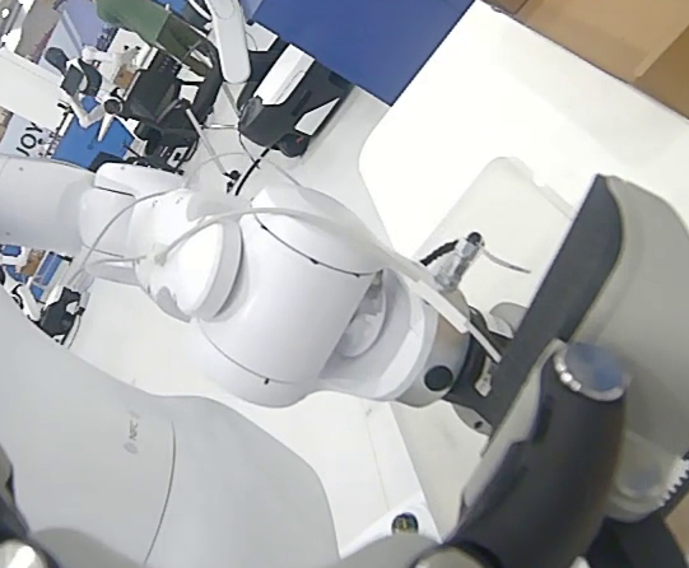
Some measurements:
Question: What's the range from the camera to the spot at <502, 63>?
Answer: It's 27.8 inches away.

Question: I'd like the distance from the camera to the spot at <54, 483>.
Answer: Close to 16.1 inches.

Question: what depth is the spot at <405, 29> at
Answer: Close to 55.9 inches.

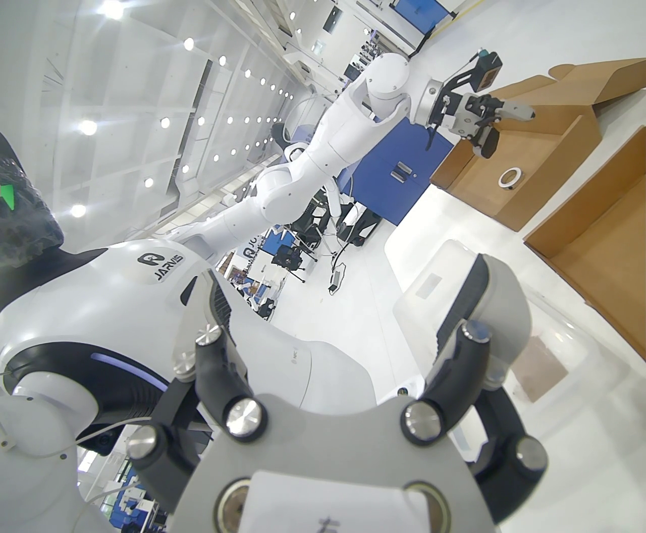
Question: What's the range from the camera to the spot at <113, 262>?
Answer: It's 13.2 inches away.

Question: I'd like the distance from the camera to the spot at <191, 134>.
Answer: Close to 166.7 inches.

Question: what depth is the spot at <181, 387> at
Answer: Close to 2.9 inches.

